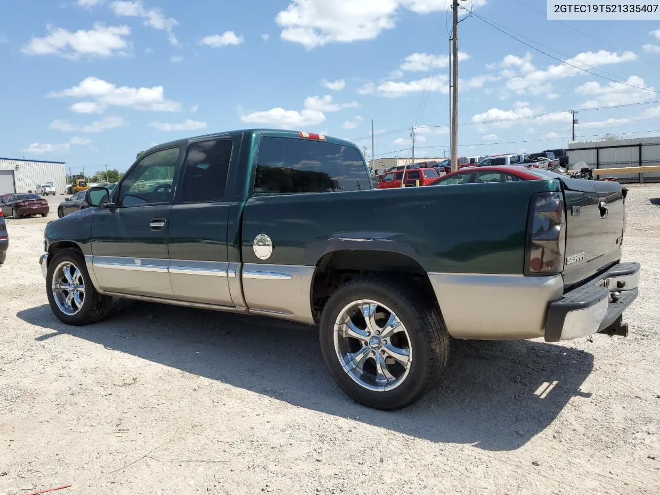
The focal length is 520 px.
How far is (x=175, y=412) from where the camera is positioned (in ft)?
11.4

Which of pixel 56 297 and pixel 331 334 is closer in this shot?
pixel 331 334

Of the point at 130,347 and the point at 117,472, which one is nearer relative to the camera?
the point at 117,472

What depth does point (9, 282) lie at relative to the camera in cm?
845

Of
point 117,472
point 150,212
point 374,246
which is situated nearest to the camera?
point 117,472

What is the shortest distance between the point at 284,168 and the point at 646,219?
1325 centimetres

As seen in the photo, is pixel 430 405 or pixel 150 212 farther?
pixel 150 212

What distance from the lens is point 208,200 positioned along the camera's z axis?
4.39 metres

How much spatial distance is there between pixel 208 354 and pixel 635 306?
4.50 meters

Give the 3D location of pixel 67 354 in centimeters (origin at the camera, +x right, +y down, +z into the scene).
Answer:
(-240, 98, 471)

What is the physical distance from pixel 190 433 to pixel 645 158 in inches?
1468

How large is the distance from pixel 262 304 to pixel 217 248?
61 centimetres

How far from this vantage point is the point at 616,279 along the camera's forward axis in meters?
3.68

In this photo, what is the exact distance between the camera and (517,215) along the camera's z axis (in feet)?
9.29

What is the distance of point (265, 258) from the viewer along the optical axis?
3.89 metres

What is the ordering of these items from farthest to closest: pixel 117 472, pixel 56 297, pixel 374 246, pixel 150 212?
pixel 56 297 → pixel 150 212 → pixel 374 246 → pixel 117 472

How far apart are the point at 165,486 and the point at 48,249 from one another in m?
4.16

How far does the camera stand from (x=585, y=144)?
36.7 m

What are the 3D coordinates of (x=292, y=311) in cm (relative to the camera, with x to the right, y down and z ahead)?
(-28, 48, 386)

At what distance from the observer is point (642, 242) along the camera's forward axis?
10.3 m

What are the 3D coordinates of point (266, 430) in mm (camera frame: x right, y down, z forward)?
(-393, 1132, 3190)

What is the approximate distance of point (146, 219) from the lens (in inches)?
188

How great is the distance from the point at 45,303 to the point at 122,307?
128cm
